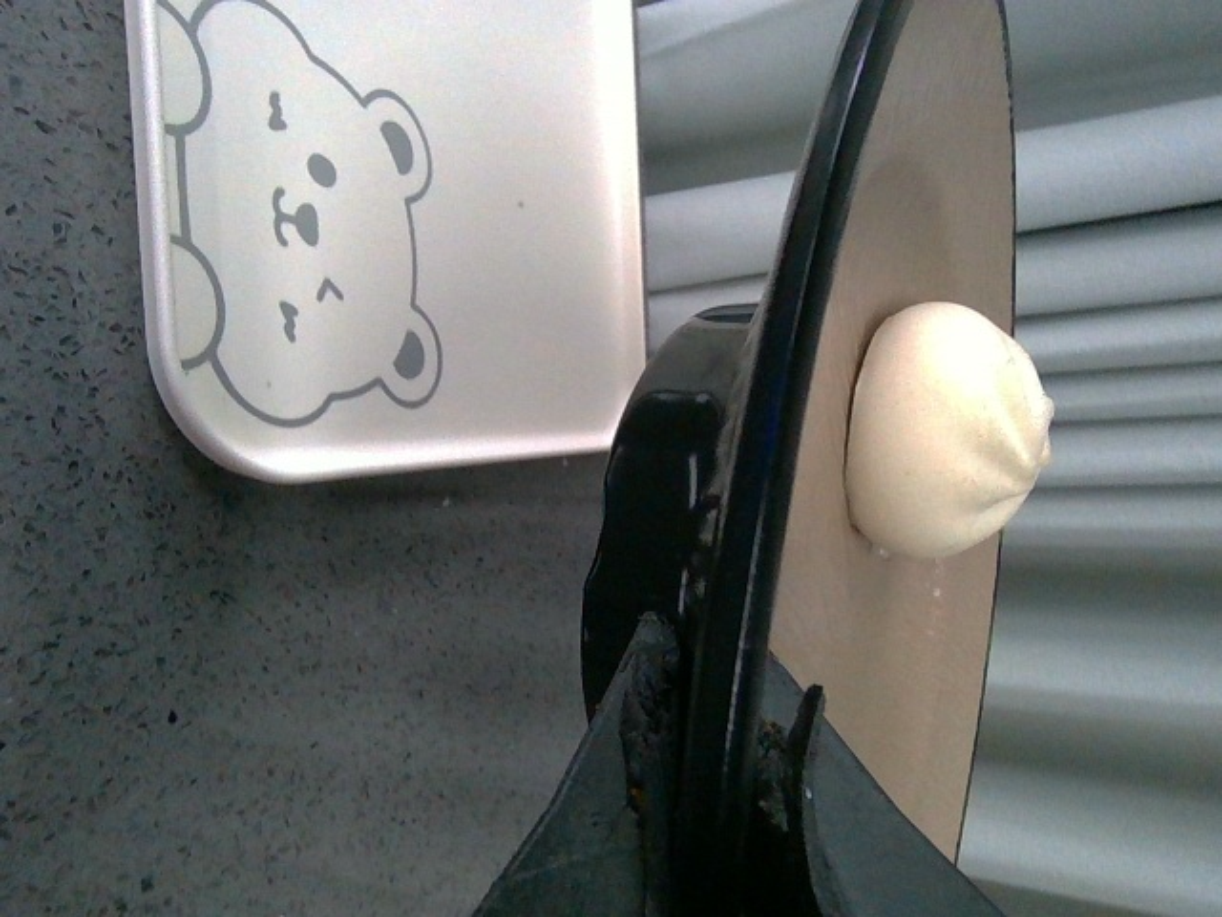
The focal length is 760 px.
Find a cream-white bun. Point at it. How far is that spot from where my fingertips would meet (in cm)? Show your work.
Where the fingertips would meet: at (671, 638), depth ~ 10.0 cm
Cream-white bun: at (951, 409), depth ~ 15.1 cm
Forward = object depth - fingertip depth = 15.1 - 10.0 = 5.1 cm
Right of the fingertips ~ 6.0 cm
Down from the fingertips ~ -3.4 cm
Distance = sqrt(forward**2 + right**2 + down**2) = sqrt(5.1**2 + 6.0**2 + (-3.4)**2) = 8.6 cm
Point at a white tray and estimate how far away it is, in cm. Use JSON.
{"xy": [392, 186], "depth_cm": 24.9}
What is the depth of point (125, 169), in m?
0.17
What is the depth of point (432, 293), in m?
0.27
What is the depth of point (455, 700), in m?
0.28
